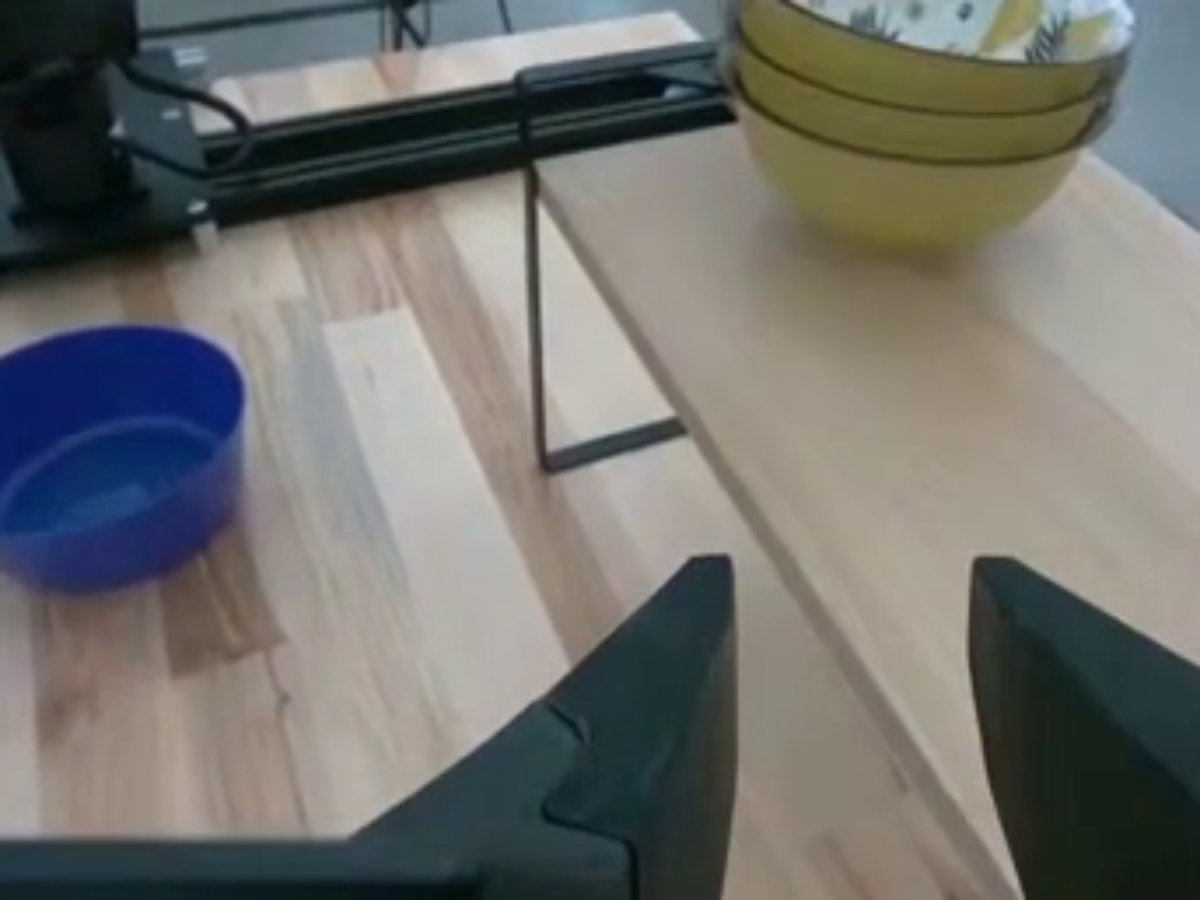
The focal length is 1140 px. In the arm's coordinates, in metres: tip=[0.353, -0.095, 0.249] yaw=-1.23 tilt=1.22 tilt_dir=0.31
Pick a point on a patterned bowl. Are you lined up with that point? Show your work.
Patterned bowl: pixel (918, 8)
Where the gripper would land, going straight down: below the image
Gap right in the image ≈ 0.051 m
Gap up in the image ≈ 0.300 m
Image right, in the arm's axes = (cos(yaw), sin(yaw)) = (cos(-1.23), sin(-1.23)) = (0.334, -0.942)
Image up, in the arm's axes = (-sin(yaw), cos(yaw)) = (0.942, 0.334)
Move = gap right * image right + gap up * image up = 0.051 * (0.334, -0.942) + 0.300 * (0.942, 0.334) = (0.300, 0.052) m
Goal = tip + move = (0.353, -0.095) + (0.300, 0.052) = (0.653, -0.043) m
Distance to move = sqrt(0.300^2 + 0.052^2) = 0.304 m
Lined up (within 0.02 m)? 0.304 >= 0.02, so no
